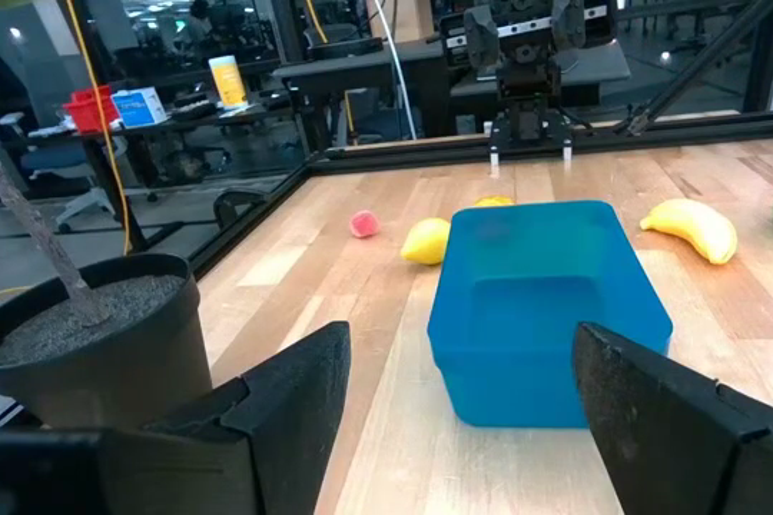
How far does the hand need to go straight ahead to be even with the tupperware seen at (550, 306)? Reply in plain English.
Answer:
Moving straight along its axis, the tool tip reaches the level of the tupperware seen at (550, 306) after 23.8 centimetres.
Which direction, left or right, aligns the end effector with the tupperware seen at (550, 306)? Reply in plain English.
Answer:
To grasp the tupperware seen at (550, 306), the jaws have to slide right.
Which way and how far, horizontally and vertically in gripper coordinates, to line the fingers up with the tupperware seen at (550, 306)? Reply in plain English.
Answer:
Aligning the claw with the tupperware seen at (550, 306) in gripper coordinates takes 9.1 centimetres right and 10.3 centimetres down.
